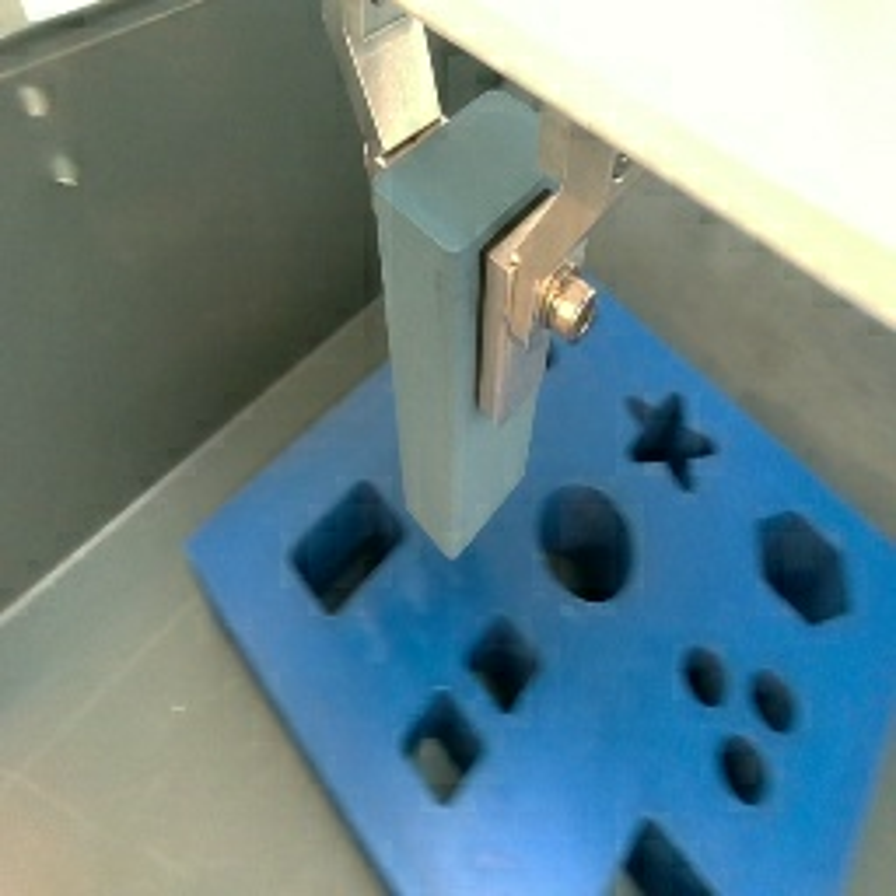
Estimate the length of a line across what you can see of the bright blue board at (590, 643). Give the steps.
Physical size ≈ 24.0 cm
Edges: (338, 802), (827, 495)
Apparent size = sqrt((827 - 338)^2 + (802 - 495)^2) = 577 px
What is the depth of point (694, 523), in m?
0.242
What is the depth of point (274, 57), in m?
0.255
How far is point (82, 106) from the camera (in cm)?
20.7
